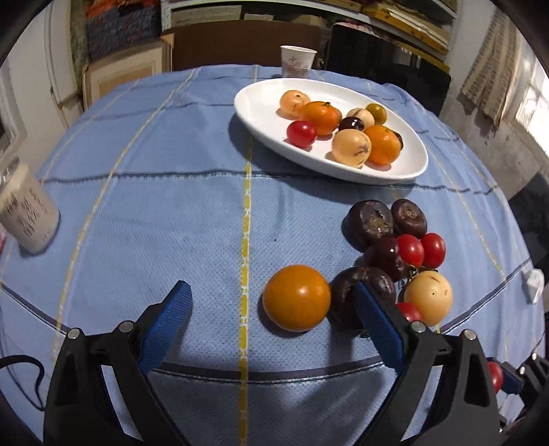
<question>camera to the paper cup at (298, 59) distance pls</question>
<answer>12.2 inches</answer>
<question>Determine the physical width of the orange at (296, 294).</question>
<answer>1.4 inches</answer>
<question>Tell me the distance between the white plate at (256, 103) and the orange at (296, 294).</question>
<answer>9.5 inches</answer>
